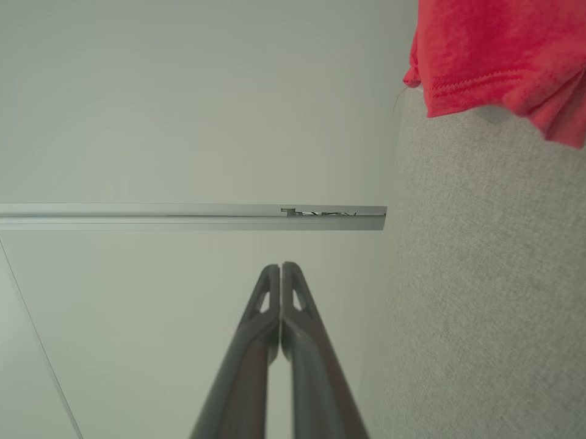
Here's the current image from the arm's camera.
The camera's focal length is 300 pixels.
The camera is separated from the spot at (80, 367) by 85.0 cm.
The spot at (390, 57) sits 63.6 cm from the camera.
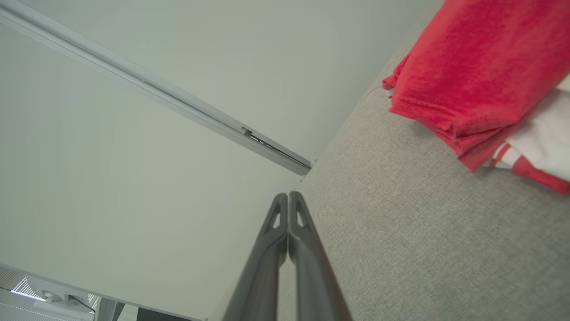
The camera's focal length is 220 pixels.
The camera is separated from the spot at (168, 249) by 87.8 cm.
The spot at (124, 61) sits 57.8 cm from the camera.
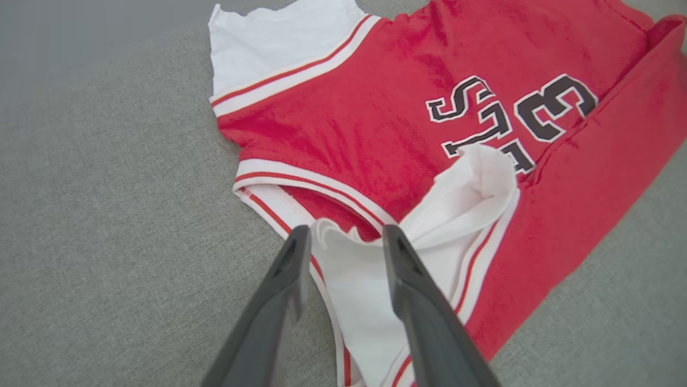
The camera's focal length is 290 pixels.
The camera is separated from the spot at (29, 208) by 19.8 cm.
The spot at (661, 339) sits 18.2 cm from the camera.
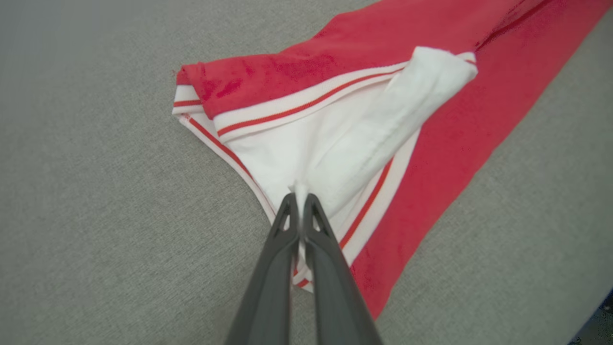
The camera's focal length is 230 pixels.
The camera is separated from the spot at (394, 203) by 14.8 cm.
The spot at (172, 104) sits 18.6 cm from the camera.
